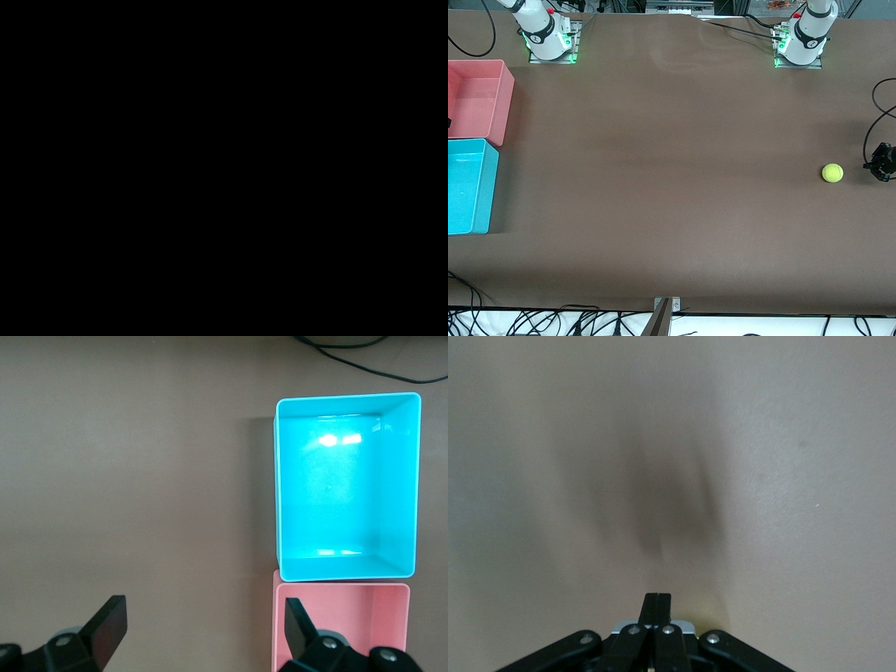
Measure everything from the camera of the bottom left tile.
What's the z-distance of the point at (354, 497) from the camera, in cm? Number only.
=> 56.6
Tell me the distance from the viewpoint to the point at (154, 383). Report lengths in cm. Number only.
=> 55.3
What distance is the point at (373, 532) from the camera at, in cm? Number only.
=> 57.2
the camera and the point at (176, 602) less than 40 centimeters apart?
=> no
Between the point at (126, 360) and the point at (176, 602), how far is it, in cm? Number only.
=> 52.4
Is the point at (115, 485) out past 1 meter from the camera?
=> no
